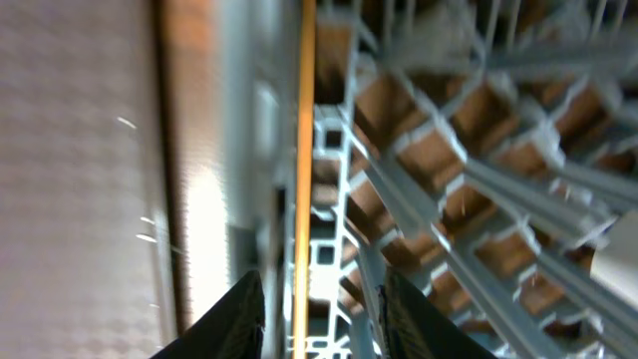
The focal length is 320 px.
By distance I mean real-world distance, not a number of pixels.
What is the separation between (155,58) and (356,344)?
0.197 m

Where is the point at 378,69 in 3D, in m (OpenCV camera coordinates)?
(0.031, -0.054, 0.160)

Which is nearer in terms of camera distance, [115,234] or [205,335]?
[205,335]

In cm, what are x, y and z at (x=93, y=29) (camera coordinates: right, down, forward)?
(-11.4, -7.6, 16.4)

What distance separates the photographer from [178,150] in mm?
182

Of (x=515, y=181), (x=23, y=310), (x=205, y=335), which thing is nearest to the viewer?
(x=205, y=335)

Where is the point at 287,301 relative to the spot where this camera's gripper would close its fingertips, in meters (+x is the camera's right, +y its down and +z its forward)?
(-0.017, 0.040, 0.102)

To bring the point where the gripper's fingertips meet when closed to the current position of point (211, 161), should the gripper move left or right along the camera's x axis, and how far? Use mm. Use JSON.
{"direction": "left", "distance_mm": 59}

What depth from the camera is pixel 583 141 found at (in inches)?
7.04

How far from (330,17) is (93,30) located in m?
0.122

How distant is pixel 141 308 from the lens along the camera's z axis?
0.212 meters

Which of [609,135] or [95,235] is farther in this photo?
[95,235]

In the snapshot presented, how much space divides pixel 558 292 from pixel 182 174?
0.249 m

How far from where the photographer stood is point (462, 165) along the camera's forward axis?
0.177 meters

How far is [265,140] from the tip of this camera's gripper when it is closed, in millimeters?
57

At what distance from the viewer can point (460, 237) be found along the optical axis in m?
0.194

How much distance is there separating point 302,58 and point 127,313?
198 millimetres

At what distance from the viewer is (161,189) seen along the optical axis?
189 millimetres

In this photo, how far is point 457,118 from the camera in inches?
6.98

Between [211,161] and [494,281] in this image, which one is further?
[211,161]

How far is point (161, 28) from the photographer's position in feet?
0.538

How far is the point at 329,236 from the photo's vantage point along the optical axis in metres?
0.184

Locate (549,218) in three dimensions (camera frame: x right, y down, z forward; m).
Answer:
(0.082, 0.014, 0.113)

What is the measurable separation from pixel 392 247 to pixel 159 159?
149mm

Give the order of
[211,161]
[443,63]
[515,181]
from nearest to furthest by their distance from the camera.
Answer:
[515,181] → [443,63] → [211,161]

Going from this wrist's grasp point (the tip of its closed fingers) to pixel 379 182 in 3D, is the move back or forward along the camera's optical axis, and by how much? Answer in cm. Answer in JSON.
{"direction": "forward", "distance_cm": 4.9}

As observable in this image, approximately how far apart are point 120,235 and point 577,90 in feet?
0.878
